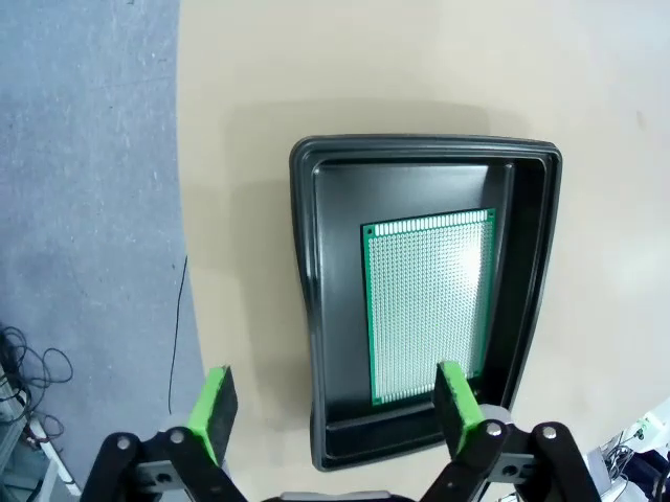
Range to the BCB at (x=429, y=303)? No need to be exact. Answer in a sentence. The estimated depth of the BCB at (x=429, y=303) from the camera is 0.21 m.
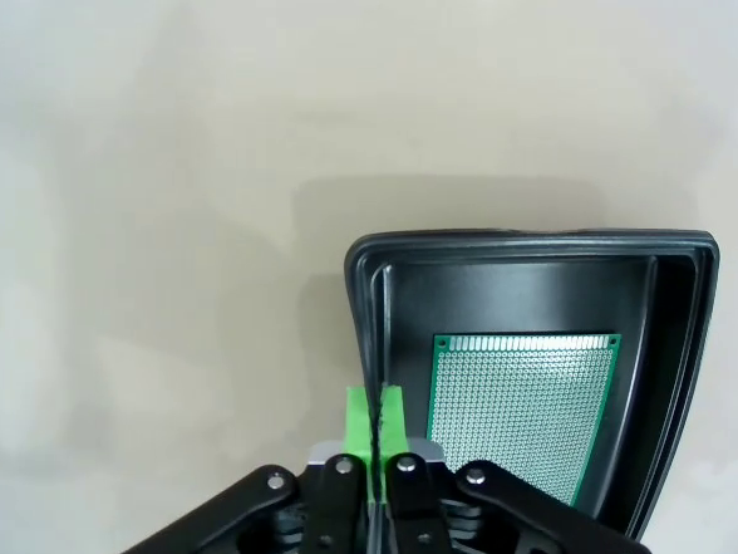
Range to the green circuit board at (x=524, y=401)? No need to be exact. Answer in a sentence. The estimated depth of the green circuit board at (x=524, y=401) from the camera is 0.18 m.
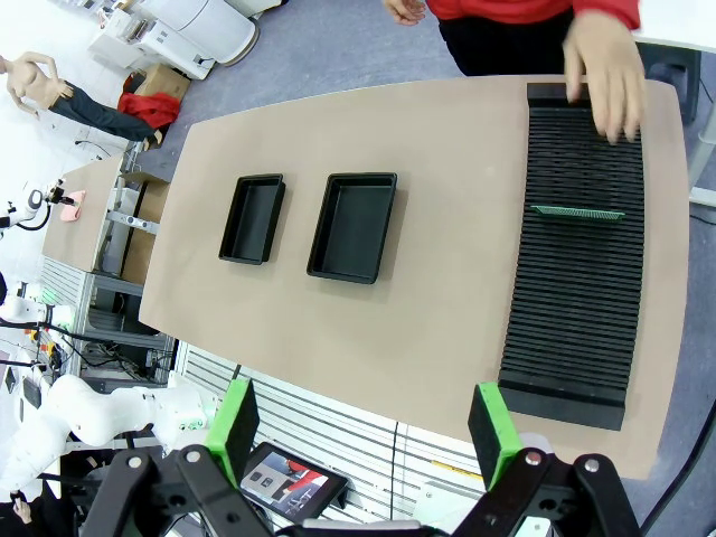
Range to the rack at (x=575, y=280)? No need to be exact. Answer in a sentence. The estimated depth of the rack at (x=575, y=280) from the camera is 0.48 m.
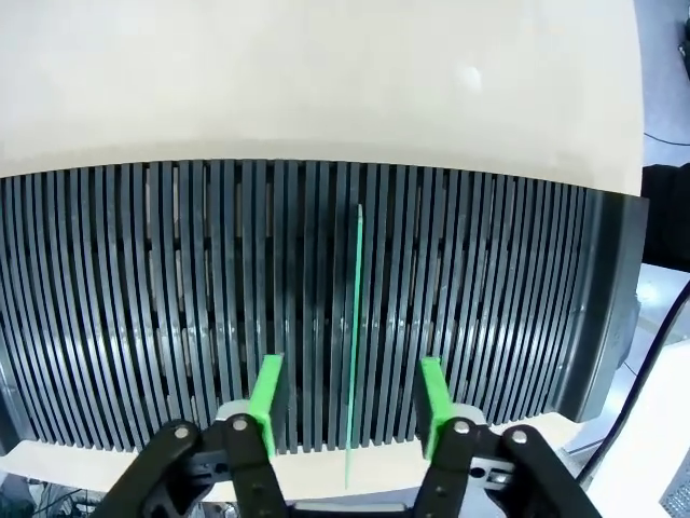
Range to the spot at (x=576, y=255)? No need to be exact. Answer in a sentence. The estimated depth of the spot at (x=576, y=255) from the camera is 0.23 m.
